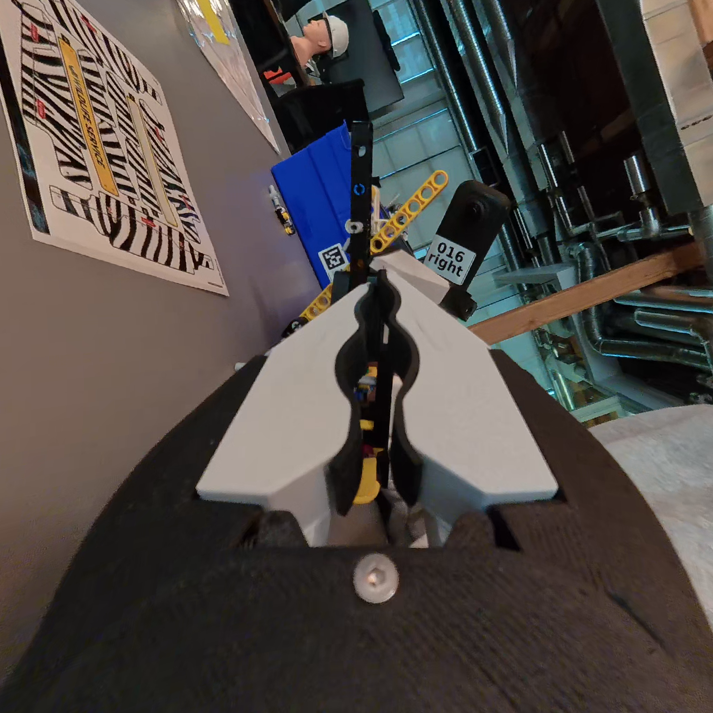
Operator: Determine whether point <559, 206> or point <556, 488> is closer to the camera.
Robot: point <556, 488>
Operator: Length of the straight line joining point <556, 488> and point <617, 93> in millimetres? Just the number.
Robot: 4447
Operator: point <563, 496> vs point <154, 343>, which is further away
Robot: point <154, 343>
